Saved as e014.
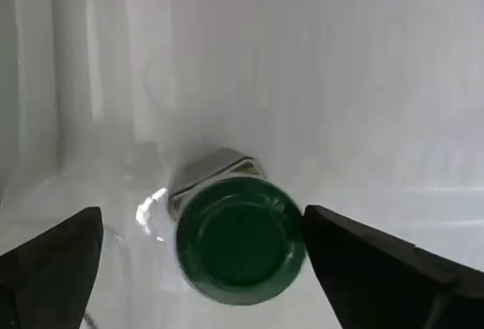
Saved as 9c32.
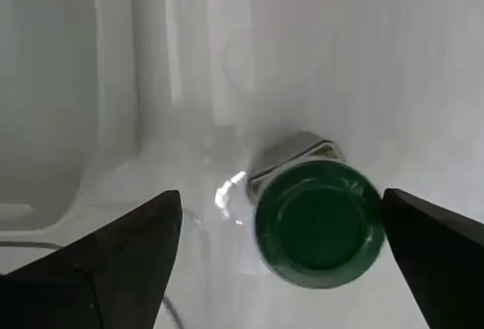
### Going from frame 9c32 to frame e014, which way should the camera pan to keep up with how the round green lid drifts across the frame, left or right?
left

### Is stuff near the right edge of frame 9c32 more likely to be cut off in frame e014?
no

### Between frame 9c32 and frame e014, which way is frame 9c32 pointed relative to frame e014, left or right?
left

